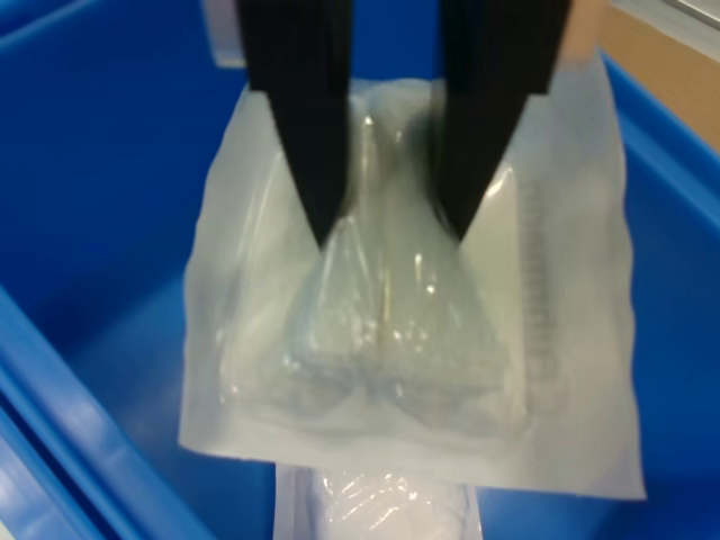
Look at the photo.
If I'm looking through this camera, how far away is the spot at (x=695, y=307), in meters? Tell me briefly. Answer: Close to 0.188 m.
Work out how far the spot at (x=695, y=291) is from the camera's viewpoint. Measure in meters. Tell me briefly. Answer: Roughly 0.184 m from the viewpoint.
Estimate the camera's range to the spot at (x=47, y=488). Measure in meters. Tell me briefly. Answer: Approximately 0.117 m.
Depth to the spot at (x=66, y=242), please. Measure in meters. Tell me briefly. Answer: That's 0.220 m.
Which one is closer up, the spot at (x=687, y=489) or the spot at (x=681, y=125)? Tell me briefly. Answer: The spot at (x=681, y=125) is in front.
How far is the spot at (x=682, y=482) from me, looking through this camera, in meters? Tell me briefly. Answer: Maybe 0.237 m.
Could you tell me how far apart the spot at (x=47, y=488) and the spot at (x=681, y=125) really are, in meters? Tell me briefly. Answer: Approximately 0.155 m.
